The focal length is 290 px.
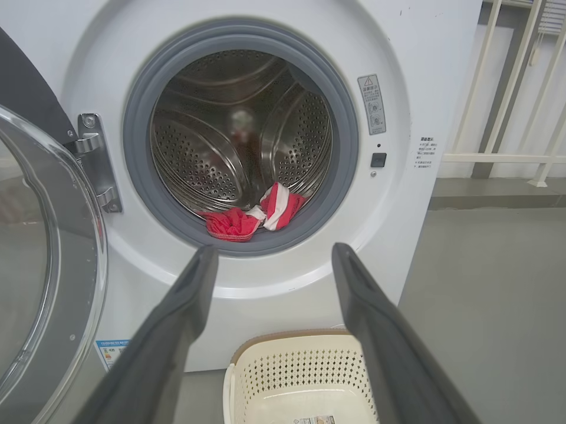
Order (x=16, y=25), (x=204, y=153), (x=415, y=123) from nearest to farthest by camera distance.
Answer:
(x=16, y=25), (x=415, y=123), (x=204, y=153)

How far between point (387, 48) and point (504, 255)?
3.555ft

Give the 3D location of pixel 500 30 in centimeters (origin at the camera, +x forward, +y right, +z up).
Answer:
(131.5, 98.9, 82.7)

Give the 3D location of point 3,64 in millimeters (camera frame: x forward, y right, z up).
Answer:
(239, -248, 132)

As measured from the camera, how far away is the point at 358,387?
576 millimetres

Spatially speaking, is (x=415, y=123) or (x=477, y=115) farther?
(x=477, y=115)

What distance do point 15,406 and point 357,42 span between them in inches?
21.65

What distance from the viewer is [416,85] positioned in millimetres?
396

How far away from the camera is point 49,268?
0.292 meters

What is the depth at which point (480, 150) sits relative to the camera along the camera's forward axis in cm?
155.0

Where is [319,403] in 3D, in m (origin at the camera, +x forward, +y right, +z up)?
(0.557, 0.074, -0.390)

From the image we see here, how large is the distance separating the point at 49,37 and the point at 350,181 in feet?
1.409

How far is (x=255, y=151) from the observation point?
0.784m

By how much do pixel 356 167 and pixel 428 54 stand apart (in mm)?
173

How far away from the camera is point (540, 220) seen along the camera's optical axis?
4.502 feet

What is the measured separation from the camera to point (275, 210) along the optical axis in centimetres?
53.3

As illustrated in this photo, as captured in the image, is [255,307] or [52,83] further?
[255,307]

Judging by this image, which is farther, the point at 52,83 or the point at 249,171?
the point at 249,171

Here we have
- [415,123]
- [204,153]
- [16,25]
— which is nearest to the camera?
[16,25]

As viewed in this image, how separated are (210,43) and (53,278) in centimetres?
32.5

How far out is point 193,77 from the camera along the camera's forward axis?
693 mm

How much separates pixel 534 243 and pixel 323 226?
47.09 inches

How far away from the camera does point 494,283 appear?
935mm
